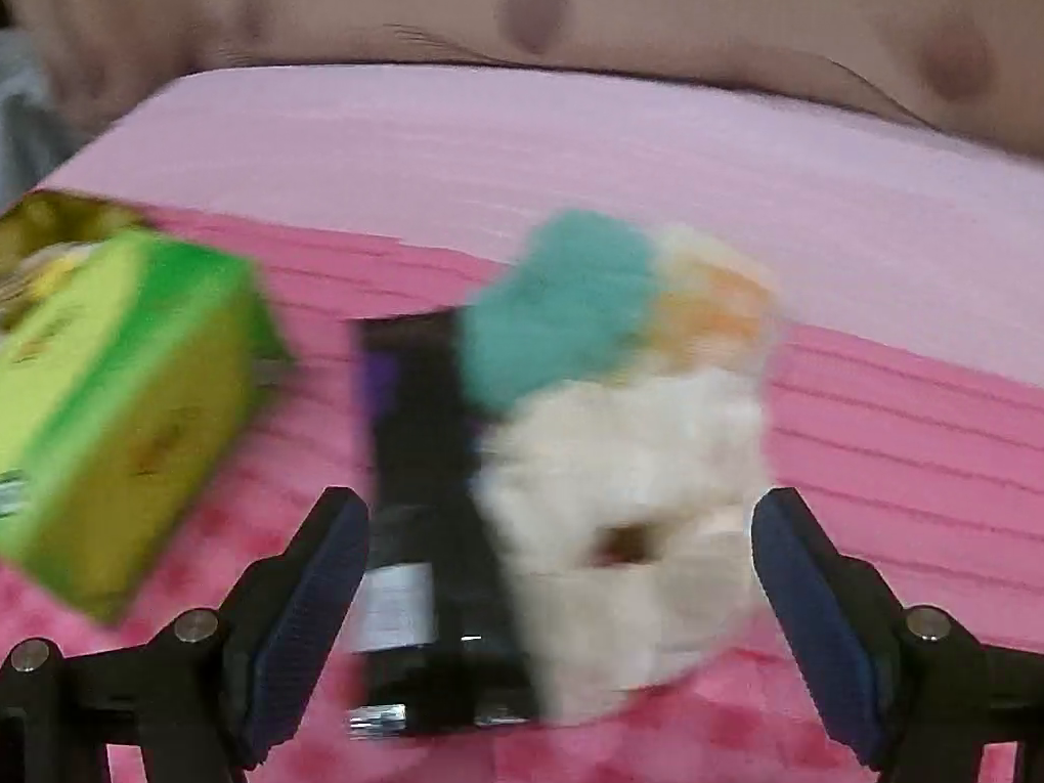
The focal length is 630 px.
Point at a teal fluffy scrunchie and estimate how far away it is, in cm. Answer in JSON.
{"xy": [565, 312], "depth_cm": 18.6}
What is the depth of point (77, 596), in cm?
14.3
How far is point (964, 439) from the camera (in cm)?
19.7
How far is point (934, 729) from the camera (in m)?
0.05
